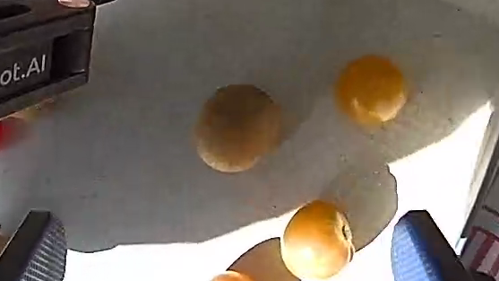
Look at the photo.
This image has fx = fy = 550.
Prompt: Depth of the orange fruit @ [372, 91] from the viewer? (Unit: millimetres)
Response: 159 millimetres

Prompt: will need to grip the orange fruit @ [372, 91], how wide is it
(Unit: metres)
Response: 0.021 metres

